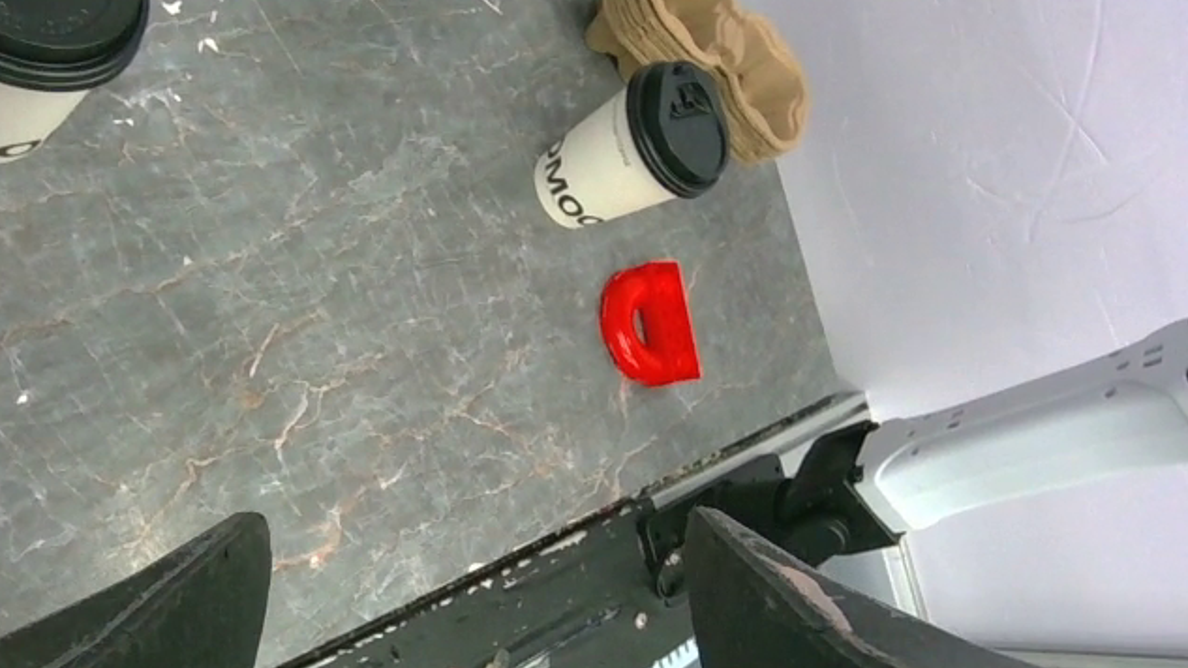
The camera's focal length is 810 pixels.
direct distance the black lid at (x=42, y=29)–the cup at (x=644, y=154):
34.1 cm
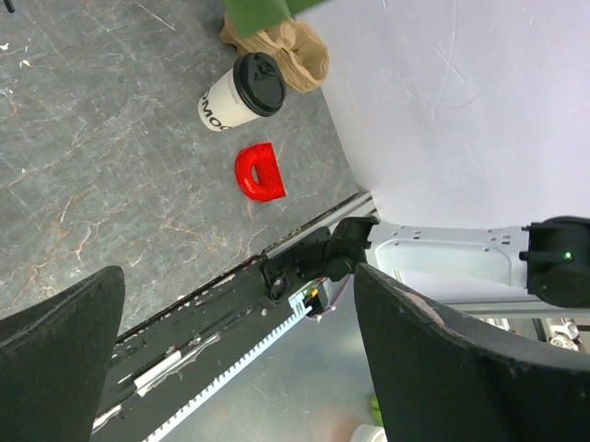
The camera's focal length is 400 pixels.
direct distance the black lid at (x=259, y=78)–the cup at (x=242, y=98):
3.9 cm
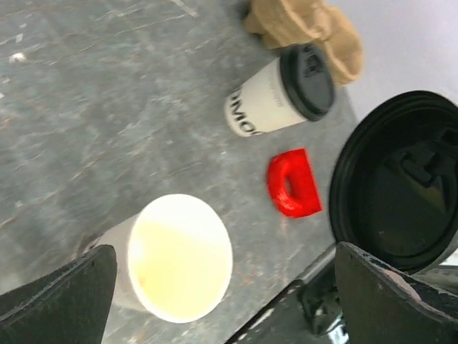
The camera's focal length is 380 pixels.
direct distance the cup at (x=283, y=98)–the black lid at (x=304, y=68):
3.8 cm
